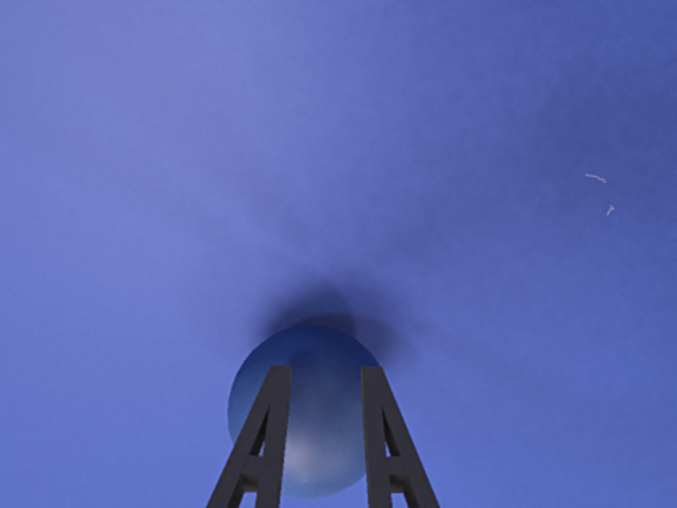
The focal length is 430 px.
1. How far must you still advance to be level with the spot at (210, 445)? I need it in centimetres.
approximately 2.8 centimetres
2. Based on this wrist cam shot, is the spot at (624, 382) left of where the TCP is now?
no
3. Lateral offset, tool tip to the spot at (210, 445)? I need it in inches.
1.7 inches left
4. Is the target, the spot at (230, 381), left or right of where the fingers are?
left
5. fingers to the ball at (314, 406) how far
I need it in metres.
approximately 0.008 metres
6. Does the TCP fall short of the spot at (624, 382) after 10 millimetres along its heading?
yes
